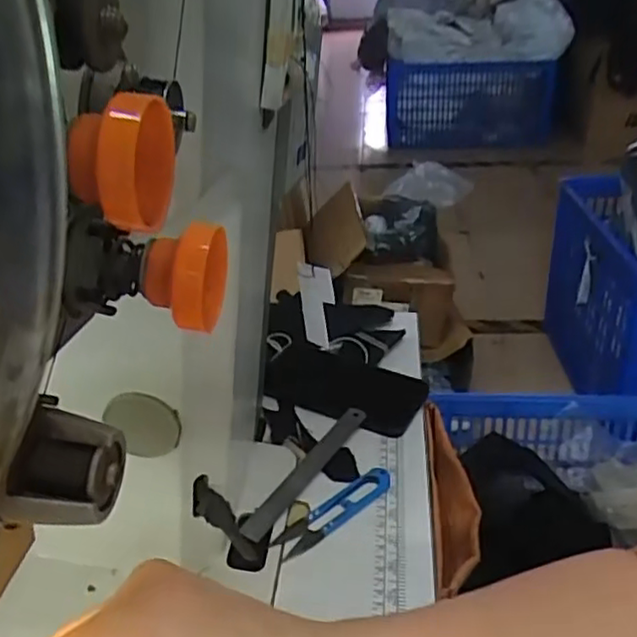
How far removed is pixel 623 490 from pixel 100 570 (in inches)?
24.56

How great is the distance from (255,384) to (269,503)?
0.385 feet

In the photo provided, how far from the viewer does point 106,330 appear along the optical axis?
0.350 m

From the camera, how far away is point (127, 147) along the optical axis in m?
0.107

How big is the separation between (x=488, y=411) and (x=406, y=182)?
106.3 centimetres

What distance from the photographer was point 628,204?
160.0 cm

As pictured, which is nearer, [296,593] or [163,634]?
[163,634]

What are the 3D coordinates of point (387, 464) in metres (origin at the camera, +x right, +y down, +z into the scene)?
(0.061, 0.128, 0.582)

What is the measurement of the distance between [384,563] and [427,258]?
1407mm

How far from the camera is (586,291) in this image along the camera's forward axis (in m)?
1.779

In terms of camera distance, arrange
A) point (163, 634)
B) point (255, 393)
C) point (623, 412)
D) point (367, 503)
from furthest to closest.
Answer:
point (623, 412)
point (255, 393)
point (367, 503)
point (163, 634)

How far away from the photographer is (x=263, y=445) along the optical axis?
594 millimetres

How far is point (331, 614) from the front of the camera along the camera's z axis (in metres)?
0.449

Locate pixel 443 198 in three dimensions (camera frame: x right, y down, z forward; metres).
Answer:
(0.361, -0.344, 1.899)

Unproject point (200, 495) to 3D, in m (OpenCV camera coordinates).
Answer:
(-0.078, 0.118, 0.439)

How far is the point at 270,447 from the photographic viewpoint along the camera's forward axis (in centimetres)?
59.4

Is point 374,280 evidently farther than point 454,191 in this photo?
No

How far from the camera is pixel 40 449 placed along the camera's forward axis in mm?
125

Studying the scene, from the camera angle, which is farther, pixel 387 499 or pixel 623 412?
pixel 623 412

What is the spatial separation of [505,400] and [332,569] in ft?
1.755

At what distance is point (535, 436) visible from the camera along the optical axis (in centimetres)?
96.1

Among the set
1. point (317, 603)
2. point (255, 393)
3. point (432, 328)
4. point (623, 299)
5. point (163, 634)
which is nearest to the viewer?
point (163, 634)

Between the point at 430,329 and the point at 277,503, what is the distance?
1.289m
